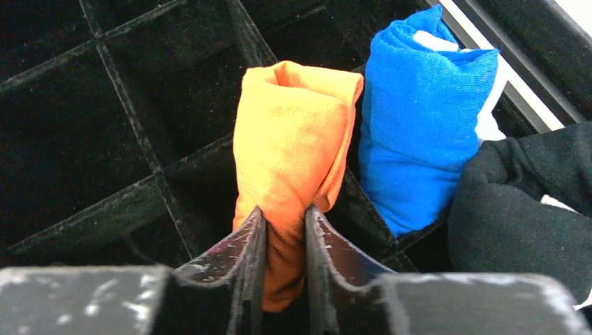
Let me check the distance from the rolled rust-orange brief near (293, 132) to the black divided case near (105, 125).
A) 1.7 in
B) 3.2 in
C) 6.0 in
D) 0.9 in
C

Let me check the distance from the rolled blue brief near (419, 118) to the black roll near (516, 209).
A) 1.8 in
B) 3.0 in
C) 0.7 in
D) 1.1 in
A

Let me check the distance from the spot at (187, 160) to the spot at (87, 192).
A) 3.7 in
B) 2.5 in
A

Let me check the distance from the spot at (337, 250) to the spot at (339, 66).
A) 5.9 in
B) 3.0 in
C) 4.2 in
A

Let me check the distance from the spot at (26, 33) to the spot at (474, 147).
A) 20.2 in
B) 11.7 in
B

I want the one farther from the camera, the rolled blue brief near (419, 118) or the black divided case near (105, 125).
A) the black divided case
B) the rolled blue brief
A

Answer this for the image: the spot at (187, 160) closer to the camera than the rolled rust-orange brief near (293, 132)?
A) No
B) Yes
A

